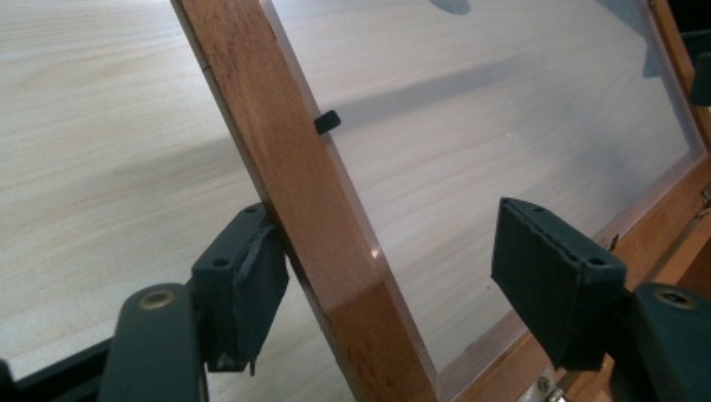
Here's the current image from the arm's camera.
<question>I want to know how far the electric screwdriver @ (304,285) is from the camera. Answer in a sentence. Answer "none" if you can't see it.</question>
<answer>none</answer>
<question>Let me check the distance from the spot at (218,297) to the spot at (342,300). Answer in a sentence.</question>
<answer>I'd say 2.7 cm.</answer>
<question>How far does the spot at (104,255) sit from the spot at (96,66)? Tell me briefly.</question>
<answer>Straight line: 10.9 cm.</answer>
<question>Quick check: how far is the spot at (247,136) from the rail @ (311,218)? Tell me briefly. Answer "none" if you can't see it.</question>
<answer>Looks like 2.2 cm.</answer>
